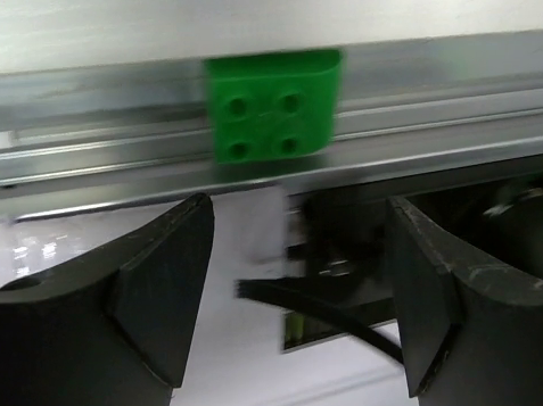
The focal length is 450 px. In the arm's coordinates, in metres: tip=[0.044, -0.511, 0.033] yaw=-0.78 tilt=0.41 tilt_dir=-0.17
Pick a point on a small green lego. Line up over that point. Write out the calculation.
Small green lego: pixel (272, 101)
Where the gripper would land: (282, 171)
Offset right in the image ≈ -0.003 m
Offset up in the image ≈ 0.033 m
Image right, in the arm's axes = (cos(yaw), sin(yaw)) = (cos(-0.78), sin(-0.78)) = (0.711, -0.703)
Image up, in the arm's axes = (-sin(yaw), cos(yaw)) = (0.703, 0.711)
Move = offset right * image right + offset up * image up = -0.003 * (0.711, -0.703) + 0.033 * (0.703, 0.711) = (0.021, 0.026) m
Target = tip + move = (0.044, -0.511) + (0.021, 0.026) = (0.065, -0.485) m
Distance to move = sqrt(0.021^2 + 0.026^2) = 0.033 m
Already lined up (within 0.02 m)? 0.033 >= 0.02, so no
